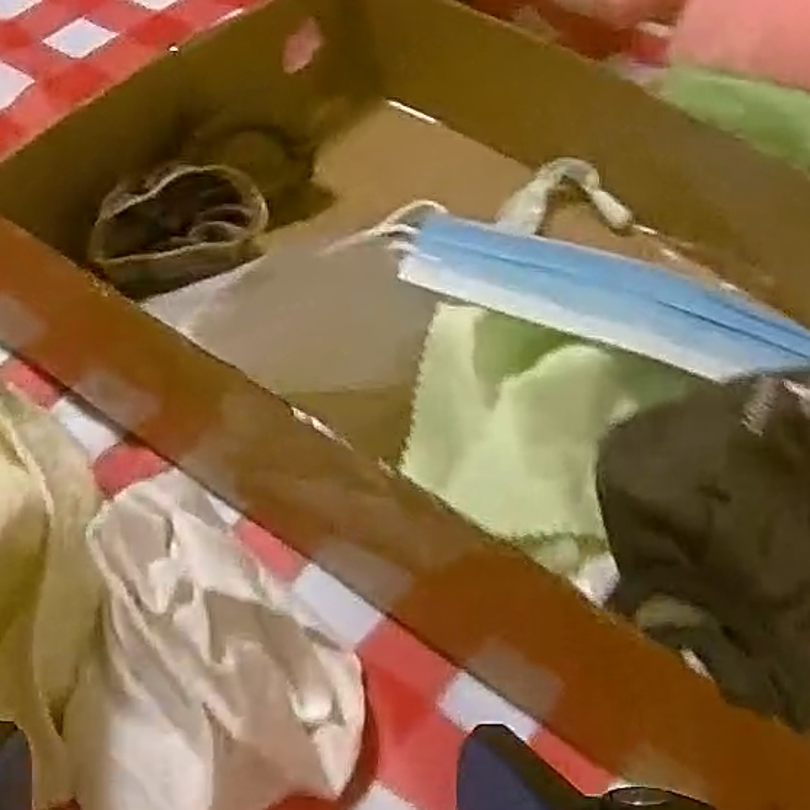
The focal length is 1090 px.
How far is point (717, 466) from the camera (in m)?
0.255
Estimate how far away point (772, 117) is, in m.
0.349
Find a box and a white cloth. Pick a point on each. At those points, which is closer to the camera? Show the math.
Box: pixel (412, 93), depth ≈ 44.2 cm
White cloth: pixel (211, 703), depth ≈ 24.3 cm
Compare the depths: 24.3 < 44.2
Answer: white cloth
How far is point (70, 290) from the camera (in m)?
0.308
